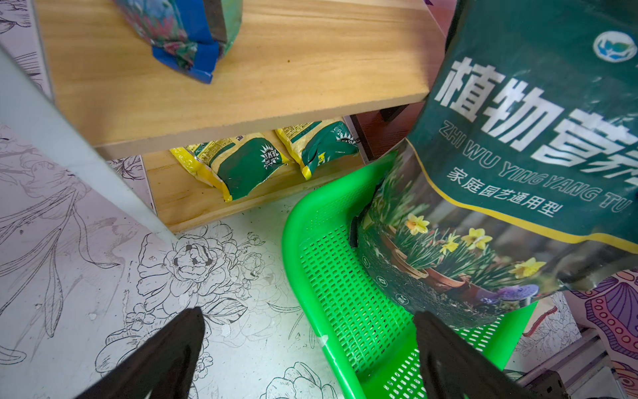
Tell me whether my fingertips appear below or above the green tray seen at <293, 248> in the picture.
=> The fingertips appear below the green tray seen at <293, 248> in the picture.
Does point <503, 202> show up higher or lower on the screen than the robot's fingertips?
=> In the picture, point <503, 202> appears higher than the robot's fingertips.
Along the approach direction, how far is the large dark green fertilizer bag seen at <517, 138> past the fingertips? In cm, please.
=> 7.8 cm or so.
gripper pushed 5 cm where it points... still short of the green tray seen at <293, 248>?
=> yes
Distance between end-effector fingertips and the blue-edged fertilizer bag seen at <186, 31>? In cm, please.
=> That's about 12.8 cm.
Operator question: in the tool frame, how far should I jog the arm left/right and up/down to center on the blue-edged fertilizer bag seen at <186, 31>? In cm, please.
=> The alignment correction needed for the blue-edged fertilizer bag seen at <186, 31> in the end effector's frame is 5.3 cm to the left and 10.4 cm up.
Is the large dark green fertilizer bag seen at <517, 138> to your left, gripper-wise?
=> no
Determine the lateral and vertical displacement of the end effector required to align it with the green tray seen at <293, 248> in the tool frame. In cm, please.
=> To line the gripper up with the green tray seen at <293, 248> in its own frame, it should move 1.5 cm to the left and 5.2 cm down.
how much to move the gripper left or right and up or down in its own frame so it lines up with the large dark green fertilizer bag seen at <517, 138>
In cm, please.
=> You'd move 13.1 cm to the right and 5.5 cm up.
